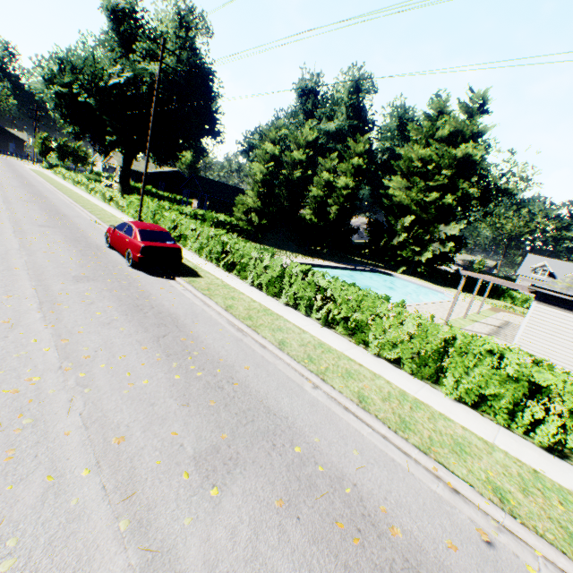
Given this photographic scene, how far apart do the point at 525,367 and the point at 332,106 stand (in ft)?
150

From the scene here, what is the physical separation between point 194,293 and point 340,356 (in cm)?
570

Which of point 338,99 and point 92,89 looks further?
point 338,99

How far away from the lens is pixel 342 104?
4488 cm

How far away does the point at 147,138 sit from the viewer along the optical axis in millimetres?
33219

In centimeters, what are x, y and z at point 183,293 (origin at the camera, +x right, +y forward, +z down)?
(-373, 1033, 24)

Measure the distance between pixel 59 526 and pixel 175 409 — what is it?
2.01 metres

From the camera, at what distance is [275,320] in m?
9.81

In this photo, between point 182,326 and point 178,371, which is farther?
point 182,326

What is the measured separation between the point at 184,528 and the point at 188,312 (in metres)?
6.21

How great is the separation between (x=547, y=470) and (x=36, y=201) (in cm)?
2871

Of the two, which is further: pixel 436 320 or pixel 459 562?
pixel 436 320

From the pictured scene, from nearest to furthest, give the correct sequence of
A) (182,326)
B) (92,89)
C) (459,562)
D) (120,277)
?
(459,562) → (182,326) → (120,277) → (92,89)

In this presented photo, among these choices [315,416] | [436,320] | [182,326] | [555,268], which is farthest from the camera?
[555,268]

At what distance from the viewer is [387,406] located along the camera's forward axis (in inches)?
253

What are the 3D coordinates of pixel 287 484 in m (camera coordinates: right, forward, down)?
(0.02, 4.02, 2.78)

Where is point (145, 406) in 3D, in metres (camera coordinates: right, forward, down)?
(-2.33, 4.73, 1.97)

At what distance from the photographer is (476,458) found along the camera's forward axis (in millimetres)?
5484

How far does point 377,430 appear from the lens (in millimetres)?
5684

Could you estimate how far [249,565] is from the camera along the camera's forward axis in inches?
118

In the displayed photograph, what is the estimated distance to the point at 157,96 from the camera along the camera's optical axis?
734 inches

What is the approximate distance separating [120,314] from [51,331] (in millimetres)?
1621

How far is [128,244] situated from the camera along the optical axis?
37.9 feet
